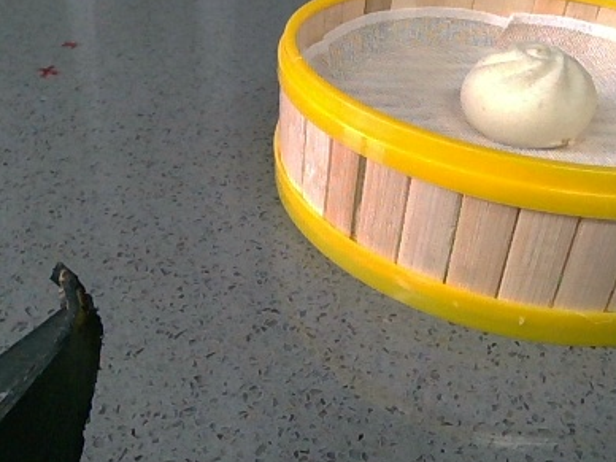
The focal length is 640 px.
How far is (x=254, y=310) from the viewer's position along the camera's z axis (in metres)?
0.22

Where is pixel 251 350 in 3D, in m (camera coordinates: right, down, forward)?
(-0.018, 0.038, 0.210)

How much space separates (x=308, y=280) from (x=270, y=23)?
302mm

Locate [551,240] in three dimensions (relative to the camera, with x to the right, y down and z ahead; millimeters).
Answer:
(75, 3, 196)

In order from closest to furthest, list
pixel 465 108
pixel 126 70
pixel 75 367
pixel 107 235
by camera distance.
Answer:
pixel 75 367 → pixel 107 235 → pixel 465 108 → pixel 126 70

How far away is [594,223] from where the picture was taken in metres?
0.19

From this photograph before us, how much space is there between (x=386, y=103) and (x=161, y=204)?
0.382 feet

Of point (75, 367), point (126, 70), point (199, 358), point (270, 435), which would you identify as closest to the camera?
point (75, 367)

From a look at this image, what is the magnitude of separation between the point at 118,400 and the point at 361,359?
7.6cm

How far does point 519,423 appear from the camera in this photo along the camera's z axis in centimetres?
19.2

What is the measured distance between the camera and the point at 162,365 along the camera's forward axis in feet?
0.66

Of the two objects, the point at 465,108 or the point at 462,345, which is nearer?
the point at 462,345

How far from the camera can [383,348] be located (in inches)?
8.41

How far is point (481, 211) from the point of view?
0.650 ft

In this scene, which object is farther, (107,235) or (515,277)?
(107,235)

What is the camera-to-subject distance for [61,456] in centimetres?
8.8

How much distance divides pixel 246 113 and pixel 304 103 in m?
0.13

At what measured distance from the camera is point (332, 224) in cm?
24.1

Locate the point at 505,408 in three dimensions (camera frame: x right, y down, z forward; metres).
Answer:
(0.060, 0.054, 0.196)

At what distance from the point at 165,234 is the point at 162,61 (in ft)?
0.62

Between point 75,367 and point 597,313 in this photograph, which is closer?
point 75,367

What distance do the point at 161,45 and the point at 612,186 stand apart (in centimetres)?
32.9

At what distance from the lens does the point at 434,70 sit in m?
0.34
